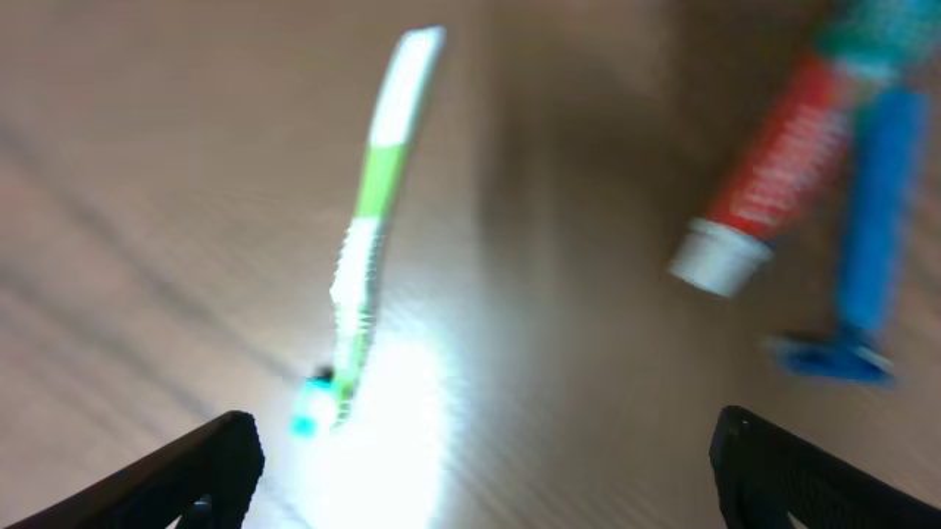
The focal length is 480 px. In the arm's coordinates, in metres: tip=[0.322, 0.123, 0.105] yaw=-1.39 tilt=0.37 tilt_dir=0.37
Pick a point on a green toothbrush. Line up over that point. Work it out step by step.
Green toothbrush: pixel (328, 391)
Spot straight below the gripper: (491, 319)
Error right in the image ≈ -0.075 m
Error up in the image ≈ -0.037 m
Image right, in the arm's axes = (cos(yaw), sin(yaw)) = (cos(-1.39), sin(-1.39)) = (0.180, -0.984)
Image up, in the arm's axes = (-sin(yaw), cos(yaw)) = (0.984, 0.180)
Move = error right × image right + error up × image up = -0.075 × (0.180, -0.984) + (-0.037) × (0.984, 0.180) = (-0.050, 0.067) m
New position = tip + move = (0.322, 0.123) + (-0.050, 0.067) = (0.272, 0.190) m
Distance to move = √((-0.050)² + 0.067²) = 0.084 m
Already lined up (within 0.02 m)? 0.084 ≥ 0.02, so no
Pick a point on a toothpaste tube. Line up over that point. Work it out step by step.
Toothpaste tube: pixel (879, 37)
Spot straight below the gripper: (491, 319)
Error right in the image ≈ 0.138 m
Error up in the image ≈ 0.110 m
Image right, in the arm's axes = (cos(yaw), sin(yaw)) = (cos(-1.39), sin(-1.39)) = (0.180, -0.984)
Image up, in the arm's axes = (-sin(yaw), cos(yaw)) = (0.984, 0.180)
Move = error right × image right + error up × image up = 0.138 × (0.180, -0.984) + 0.110 × (0.984, 0.180) = (0.133, -0.116) m
New position = tip + move = (0.322, 0.123) + (0.133, -0.116) = (0.455, 0.007) m
Distance to move = √(0.133² + (-0.116)²) = 0.176 m
Already lined up (within 0.02 m)? 0.176 ≥ 0.02, so no
